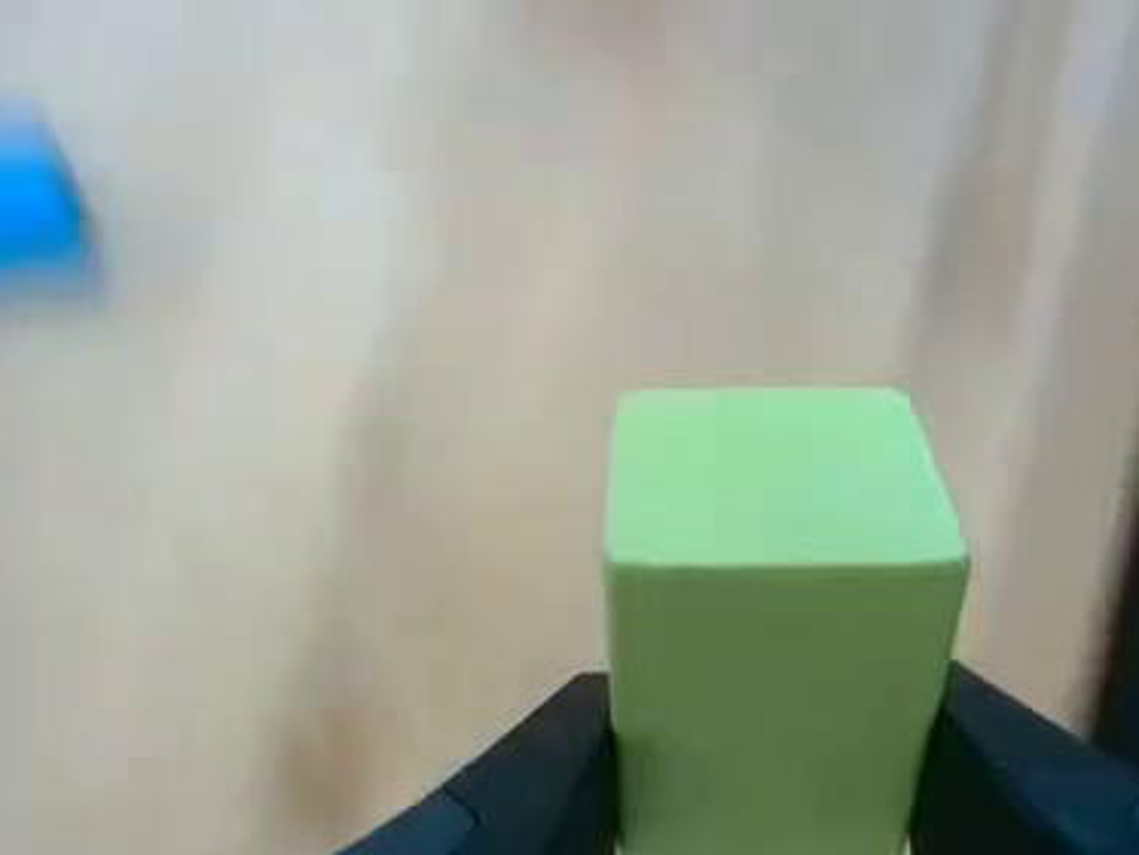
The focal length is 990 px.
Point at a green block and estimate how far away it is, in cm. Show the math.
Position in the image: (789, 560)
Opposite edges: (612, 677), (942, 677)
Span in pixels = 942 - 612 = 330 px
Actual span ≈ 2.8 cm
Distance from the camera = focal length · actual span / span in pixels = 990 · 2.8 / 330 = 8.4 cm
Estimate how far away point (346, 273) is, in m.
0.25
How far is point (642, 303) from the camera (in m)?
0.27
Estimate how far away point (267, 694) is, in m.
0.24
